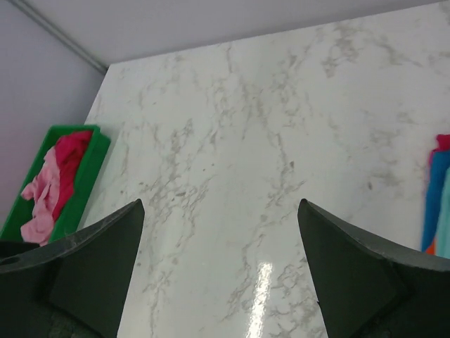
* **sideways move to the teal cloth at [443, 232]:** right: 245 mm
* **forward end effector travel left to the teal cloth at [443, 232]:** 60 mm
